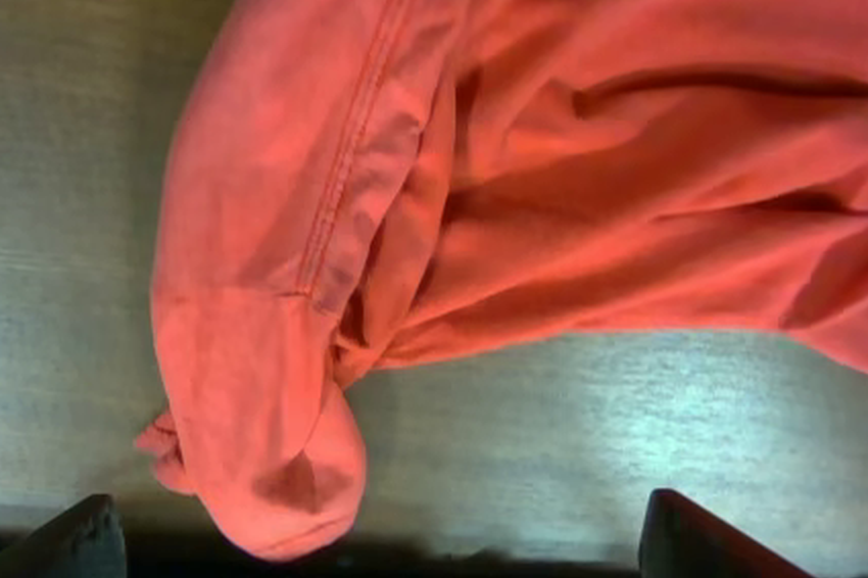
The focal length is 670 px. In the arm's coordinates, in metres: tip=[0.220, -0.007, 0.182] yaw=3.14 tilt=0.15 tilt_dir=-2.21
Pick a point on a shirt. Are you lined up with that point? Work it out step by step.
Shirt: pixel (276, 444)
Spot straight below the gripper: (349, 241)
Offset right in the picture: about -0.031 m
Offset up in the picture: about -0.083 m
Picture right, in the arm's axes = (cos(yaw), sin(yaw)) = (cos(3.14), sin(3.14)) = (-1.000, 0.002)
Picture up, in the arm's axes = (-sin(yaw), cos(yaw)) = (-0.002, -1.000)
Move = offset right * picture right + offset up * picture up = -0.031 * (-1.000, 0.002) + (-0.083) * (-0.002, -1.000) = (0.031, 0.083) m
New position = tip + move = (0.220, -0.007) + (0.031, 0.083) = (0.251, 0.076) m
Distance to move = sqrt(0.031^2 + 0.083^2) = 0.089 m
Lined up (within 0.02 m)? 0.089 >= 0.02, so no
